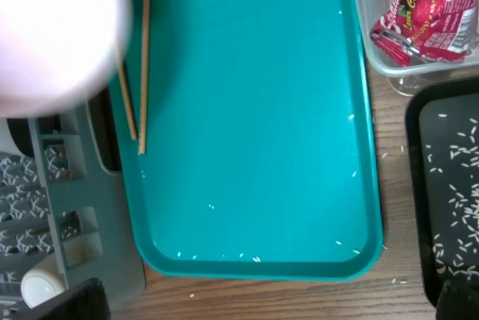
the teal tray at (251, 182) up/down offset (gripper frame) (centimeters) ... 9.4 down
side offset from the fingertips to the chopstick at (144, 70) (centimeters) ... 15.1 left
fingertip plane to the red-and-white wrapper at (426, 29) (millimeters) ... 161
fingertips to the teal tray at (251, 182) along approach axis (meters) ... 0.263
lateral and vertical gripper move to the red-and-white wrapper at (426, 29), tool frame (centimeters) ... 9.6 right, 6.3 up
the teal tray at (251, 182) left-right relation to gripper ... left
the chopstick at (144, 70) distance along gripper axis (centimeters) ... 34.5
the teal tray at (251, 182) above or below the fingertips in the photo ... above
